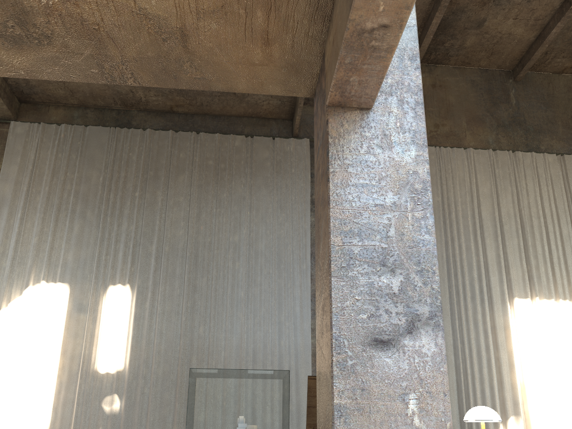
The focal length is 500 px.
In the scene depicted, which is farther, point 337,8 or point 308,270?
point 308,270

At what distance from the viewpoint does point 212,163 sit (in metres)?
13.0

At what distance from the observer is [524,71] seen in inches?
590

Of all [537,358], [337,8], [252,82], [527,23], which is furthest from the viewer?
[527,23]

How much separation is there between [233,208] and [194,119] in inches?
115

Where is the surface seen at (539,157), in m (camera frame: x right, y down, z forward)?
(7.02, -1.55, 14.06)

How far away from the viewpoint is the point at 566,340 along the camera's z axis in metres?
11.9

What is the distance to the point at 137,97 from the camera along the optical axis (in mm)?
13228

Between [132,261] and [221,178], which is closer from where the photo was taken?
[132,261]

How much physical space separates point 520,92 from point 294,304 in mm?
9444

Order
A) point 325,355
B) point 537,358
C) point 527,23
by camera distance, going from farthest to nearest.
point 527,23 > point 537,358 > point 325,355

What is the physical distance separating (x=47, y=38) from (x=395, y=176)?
8.98 ft

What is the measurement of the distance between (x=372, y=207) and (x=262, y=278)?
873cm

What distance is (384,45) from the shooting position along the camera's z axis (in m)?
3.15

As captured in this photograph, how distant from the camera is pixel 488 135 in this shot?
1442cm

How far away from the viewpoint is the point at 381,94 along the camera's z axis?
3760 mm

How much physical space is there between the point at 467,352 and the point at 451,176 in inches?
187

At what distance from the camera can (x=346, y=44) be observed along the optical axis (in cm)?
314

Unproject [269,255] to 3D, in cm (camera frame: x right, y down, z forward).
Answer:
(-40, 100, 1210)

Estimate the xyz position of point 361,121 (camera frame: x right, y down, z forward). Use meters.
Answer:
(0.54, -0.65, 3.65)

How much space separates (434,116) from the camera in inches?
572

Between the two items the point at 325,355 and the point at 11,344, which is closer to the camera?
the point at 325,355

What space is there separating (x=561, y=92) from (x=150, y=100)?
467 inches
